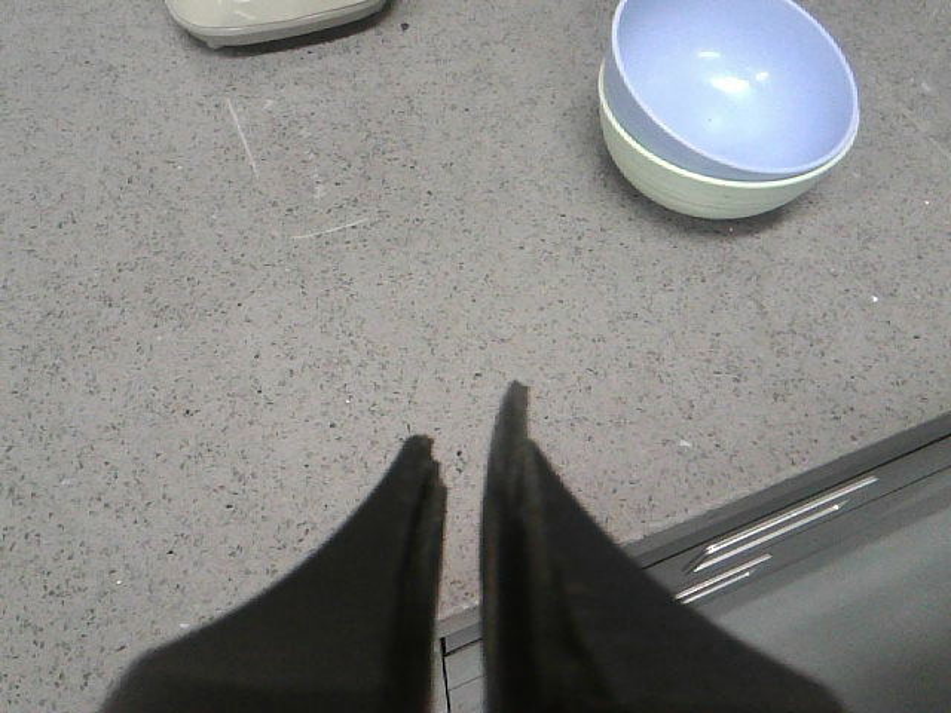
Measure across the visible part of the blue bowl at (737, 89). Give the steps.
Real size ≈ 13.2 cm
Edges: (605, 90), (856, 90)
Size in pixels = 856 - 605 = 251 px
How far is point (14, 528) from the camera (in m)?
0.311
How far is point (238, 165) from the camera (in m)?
0.425
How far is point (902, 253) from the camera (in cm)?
39.7
